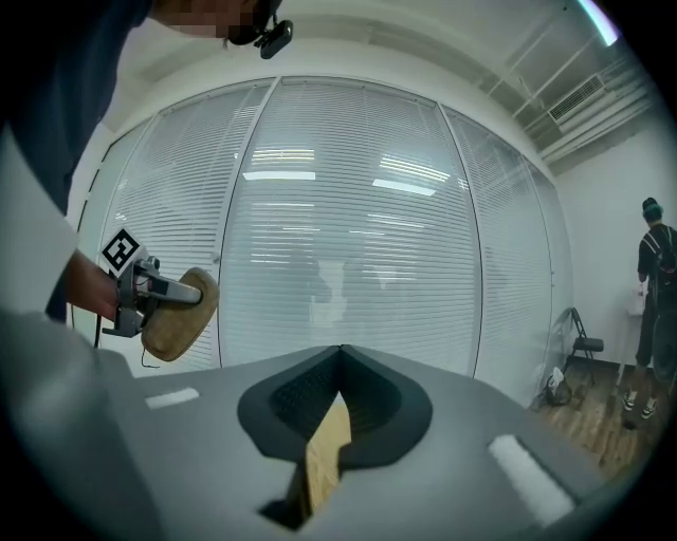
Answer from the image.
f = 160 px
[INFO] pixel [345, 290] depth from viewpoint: 54.1cm
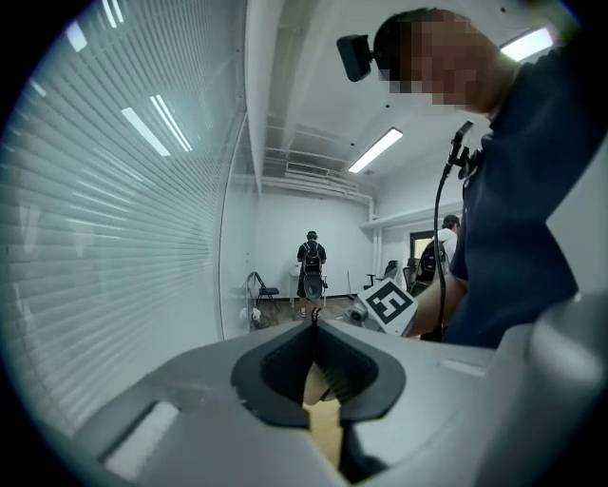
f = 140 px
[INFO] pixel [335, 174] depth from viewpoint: 321.0cm
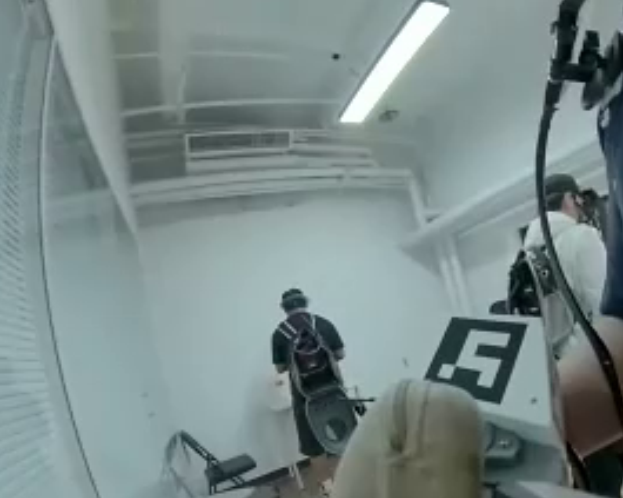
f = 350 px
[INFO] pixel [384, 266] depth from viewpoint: 382.7cm
